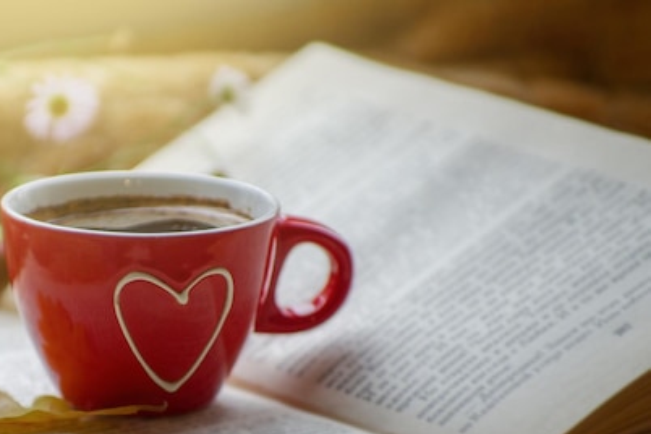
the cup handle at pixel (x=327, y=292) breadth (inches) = 1.0
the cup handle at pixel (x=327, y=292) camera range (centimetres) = 62.6
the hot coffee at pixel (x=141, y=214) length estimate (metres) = 0.065
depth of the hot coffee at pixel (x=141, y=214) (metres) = 0.607
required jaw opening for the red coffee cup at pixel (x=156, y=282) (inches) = 2.6
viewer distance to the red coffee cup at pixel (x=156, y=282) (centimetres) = 56.7
